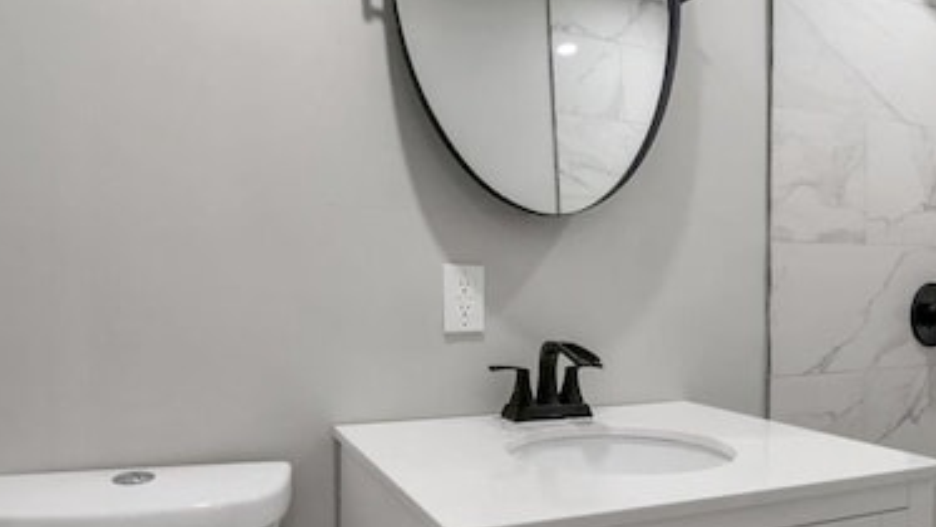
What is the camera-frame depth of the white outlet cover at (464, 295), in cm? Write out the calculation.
Edges: (464, 264), (463, 337)
True size across the view ≈ 13.0 cm
Size in the image = √((464 - 463)² + (337 - 264)²) = 73 px
Focal length ≈ 680 px
Depth = focal length × true size / size in the image = 680 × 13.0 / 73 = 121.1 cm
